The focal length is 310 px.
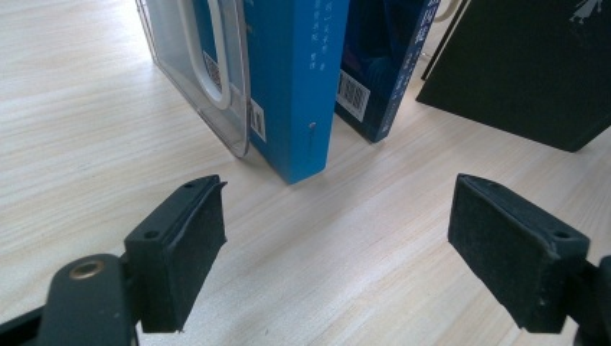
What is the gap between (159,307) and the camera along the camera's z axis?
6.6cm

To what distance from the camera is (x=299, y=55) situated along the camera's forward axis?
4.80 inches

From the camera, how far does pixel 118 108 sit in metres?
0.219

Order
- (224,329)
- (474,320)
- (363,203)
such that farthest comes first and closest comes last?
(363,203) → (474,320) → (224,329)

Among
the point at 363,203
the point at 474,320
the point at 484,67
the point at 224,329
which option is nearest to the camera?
the point at 224,329

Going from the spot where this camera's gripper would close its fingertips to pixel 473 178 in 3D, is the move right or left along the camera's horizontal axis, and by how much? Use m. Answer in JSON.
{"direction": "right", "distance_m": 0.040}

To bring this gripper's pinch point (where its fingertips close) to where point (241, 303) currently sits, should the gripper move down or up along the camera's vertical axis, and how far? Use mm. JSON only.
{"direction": "down", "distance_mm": 57}

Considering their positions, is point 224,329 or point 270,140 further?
point 270,140

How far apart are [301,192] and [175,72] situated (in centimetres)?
13.4

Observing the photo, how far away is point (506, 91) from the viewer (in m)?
0.250

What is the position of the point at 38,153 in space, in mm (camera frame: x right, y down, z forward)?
(-162, -12, 188)

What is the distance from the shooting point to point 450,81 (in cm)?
26.0

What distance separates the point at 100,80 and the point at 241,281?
0.620 feet

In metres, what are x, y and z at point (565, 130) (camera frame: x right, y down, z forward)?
(0.214, -0.035, 0.255)

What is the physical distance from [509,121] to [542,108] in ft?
0.080

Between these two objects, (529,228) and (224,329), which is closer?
(529,228)

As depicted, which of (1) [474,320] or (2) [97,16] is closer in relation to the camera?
(1) [474,320]

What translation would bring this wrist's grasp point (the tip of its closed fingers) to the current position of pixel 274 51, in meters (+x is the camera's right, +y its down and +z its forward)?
(-0.022, -0.058, 0.015)

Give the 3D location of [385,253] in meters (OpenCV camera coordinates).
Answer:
(0.047, 0.047, 0.185)

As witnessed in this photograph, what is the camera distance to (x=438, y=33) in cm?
36.2

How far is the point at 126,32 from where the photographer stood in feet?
0.898

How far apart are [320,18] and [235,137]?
103 mm

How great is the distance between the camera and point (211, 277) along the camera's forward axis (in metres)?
0.161

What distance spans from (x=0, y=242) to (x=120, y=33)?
0.641 ft

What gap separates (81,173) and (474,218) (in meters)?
0.205

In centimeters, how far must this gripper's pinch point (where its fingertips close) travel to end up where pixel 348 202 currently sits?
9.1

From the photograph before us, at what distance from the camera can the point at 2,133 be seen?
192 mm
